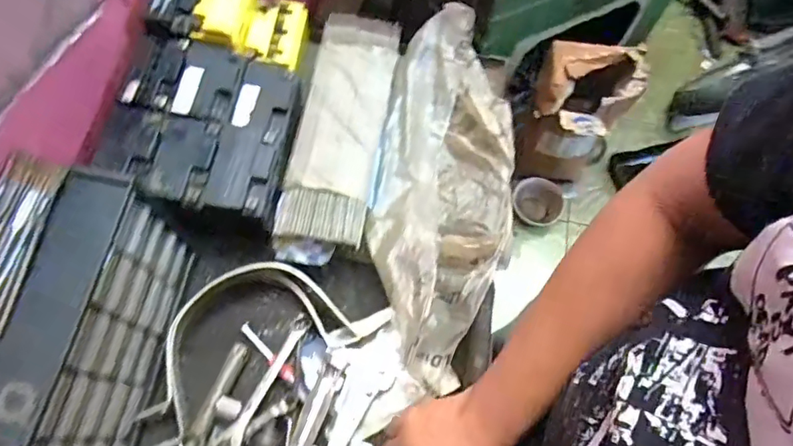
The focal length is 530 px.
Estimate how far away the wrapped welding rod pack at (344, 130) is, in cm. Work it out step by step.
Edges: (362, 17), (316, 239)
True span across the view ≈ 29.7 cm
Apparent span = √((362 - 316)² + (239 - 17)²) = 227 px
Depth = focal length × true span / apparent span = 530 × 29.7 / 227 = 69.3 cm
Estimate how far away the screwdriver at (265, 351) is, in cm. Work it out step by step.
Edges: (241, 326), (295, 380)
True span across the view ≈ 9.2 cm
Apparent span = √((295 - 241)² + (380 - 326)²) = 76 px
Depth = focal length × true span / apparent span = 530 × 9.2 / 76 = 64.2 cm
